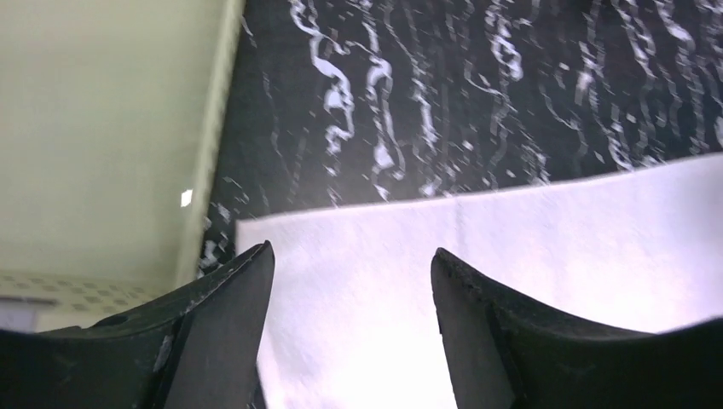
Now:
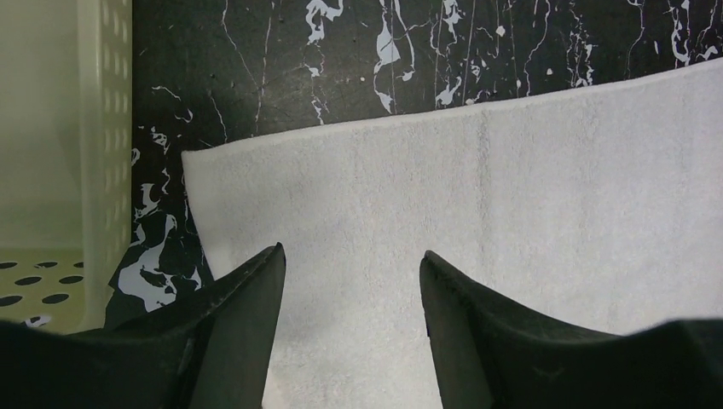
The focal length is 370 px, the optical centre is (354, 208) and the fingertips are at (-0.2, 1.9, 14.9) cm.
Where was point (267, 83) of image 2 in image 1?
[299, 179]
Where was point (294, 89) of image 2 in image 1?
[318, 183]
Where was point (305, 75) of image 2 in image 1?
[326, 174]
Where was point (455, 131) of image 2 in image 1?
[437, 215]
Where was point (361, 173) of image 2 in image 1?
[364, 244]
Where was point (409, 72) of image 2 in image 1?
[401, 174]
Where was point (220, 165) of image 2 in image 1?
[262, 232]
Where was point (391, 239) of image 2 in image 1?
[388, 298]
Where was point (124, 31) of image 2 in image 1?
[214, 144]
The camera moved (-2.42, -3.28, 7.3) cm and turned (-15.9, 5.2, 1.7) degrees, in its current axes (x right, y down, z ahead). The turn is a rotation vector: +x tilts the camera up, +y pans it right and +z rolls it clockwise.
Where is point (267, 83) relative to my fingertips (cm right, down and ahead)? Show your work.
Same point in image 1: (299, 179)
Lens distortion: small, but the parallax is too slight for a reliable depth
Depth ≈ 19.7 cm
Right of the camera = (x - centre x) · depth / focal length = (267 - 354) · 19.7 / 370 = -4.6 cm
Down from the camera = (y - centre y) · depth / focal length = (83 - 208) · 19.7 / 370 = -6.7 cm
From the fingertips = (right, down, depth) - fingertips = (-4.6, -6.7, 19.7) - (-0.2, 1.9, 14.9) = (-4.4, -8.6, 4.8) cm
If I closed now, would that point be between the fingertips? no
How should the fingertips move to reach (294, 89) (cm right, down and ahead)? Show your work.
Same point in image 1: (318, 183)
Lens distortion: small
Corrected for the turn = (318, 183) rotated by (15.9, -5.2, -1.7) degrees = (278, 76)
Shift in x = 278 - 294 = -16 px
Pixels from centre = 278 - 354 = -76 px
Depth = (focal length · move right - pixels from centre · move ahead) / shift = (370 · (-2.42) - (-76) · 7.3) / (-16) = (-895.4 - (-554.8)) / (-16) = -340.6 / (-16) = 21.3 cm
Right of the camera = (x - centre x) · depth / focal length = (294 - 354) · 21.3 / 370 = -3.5 cm
Down from the camera = (y - centre y) · depth / focal length = (89 - 208) · 21.3 / 370 = -6.9 cm
From the fingertips = (right, down, depth) - fingertips = (-3.5, -6.9, 21.3) - (-0.2, 1.9, 14.9) = (-3.3, -8.8, 6.4) cm
If I closed now, would that point be between the fingertips? no
